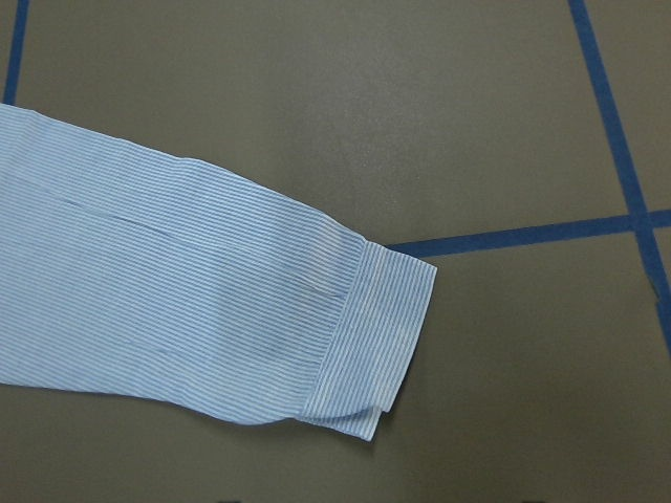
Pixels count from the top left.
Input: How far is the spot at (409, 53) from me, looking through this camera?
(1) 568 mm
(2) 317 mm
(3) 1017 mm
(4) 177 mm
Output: 2
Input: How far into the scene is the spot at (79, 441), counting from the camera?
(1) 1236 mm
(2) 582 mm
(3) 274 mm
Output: 3
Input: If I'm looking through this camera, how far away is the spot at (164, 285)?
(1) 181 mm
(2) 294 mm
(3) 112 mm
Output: 2
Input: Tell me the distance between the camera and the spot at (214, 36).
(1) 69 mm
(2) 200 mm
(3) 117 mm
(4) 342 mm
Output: 4
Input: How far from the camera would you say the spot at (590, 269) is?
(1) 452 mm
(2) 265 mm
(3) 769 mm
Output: 2
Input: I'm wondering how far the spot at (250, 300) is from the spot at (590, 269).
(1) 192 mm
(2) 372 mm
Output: 1
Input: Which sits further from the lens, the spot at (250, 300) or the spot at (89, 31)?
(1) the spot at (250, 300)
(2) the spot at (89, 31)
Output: 2
